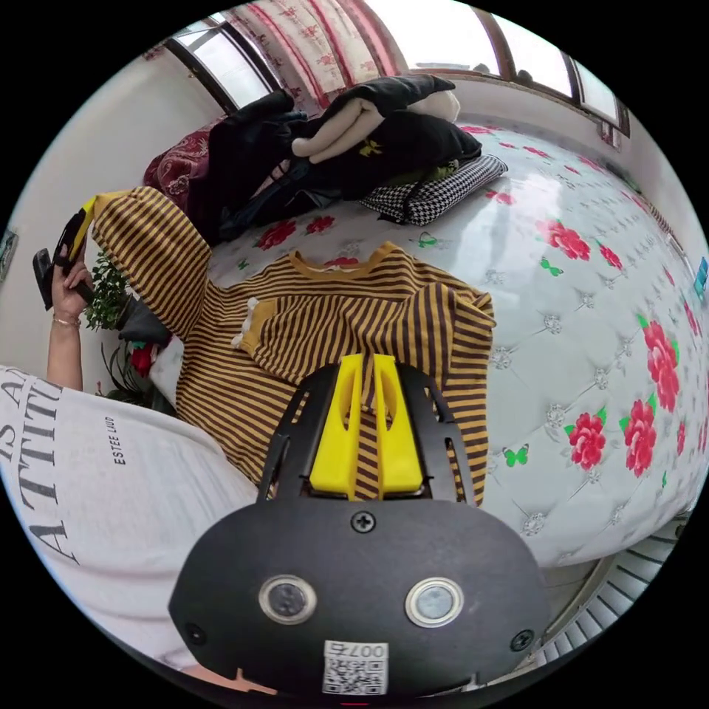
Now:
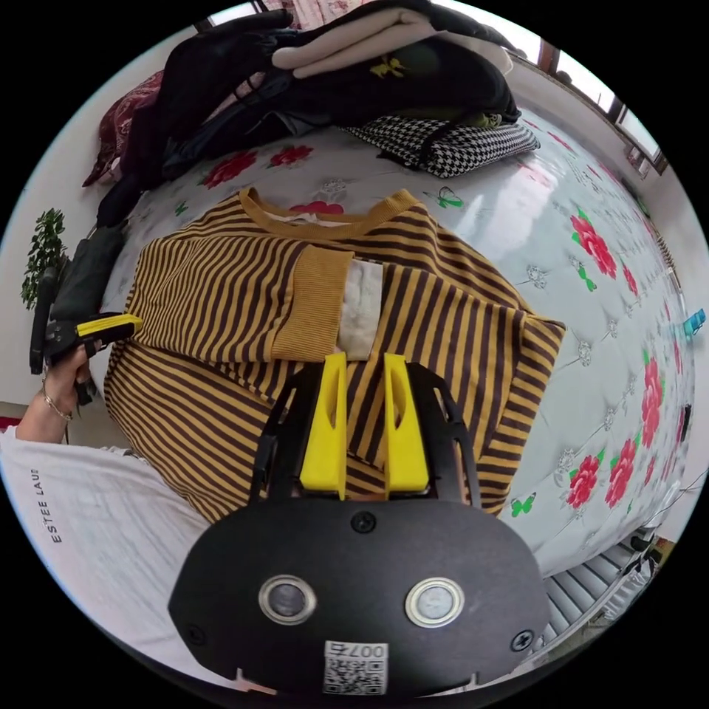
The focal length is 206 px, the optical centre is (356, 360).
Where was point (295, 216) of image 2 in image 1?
[327, 267]
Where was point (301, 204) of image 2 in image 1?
[331, 260]
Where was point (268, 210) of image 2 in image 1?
[309, 265]
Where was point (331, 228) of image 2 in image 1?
[349, 272]
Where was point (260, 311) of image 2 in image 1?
[308, 323]
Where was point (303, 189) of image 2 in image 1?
[330, 249]
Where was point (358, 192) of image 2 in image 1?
[366, 247]
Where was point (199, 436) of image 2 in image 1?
[259, 405]
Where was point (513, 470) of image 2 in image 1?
[480, 404]
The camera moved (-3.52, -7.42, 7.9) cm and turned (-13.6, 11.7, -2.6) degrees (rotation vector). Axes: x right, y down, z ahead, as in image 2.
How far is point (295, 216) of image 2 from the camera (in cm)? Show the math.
In image 1: (327, 267)
Lens distortion: too large to triangulate
Depth: about 17.8 cm
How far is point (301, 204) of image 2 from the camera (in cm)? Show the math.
In image 1: (331, 260)
Lens distortion: too large to triangulate
Depth: about 18.8 cm
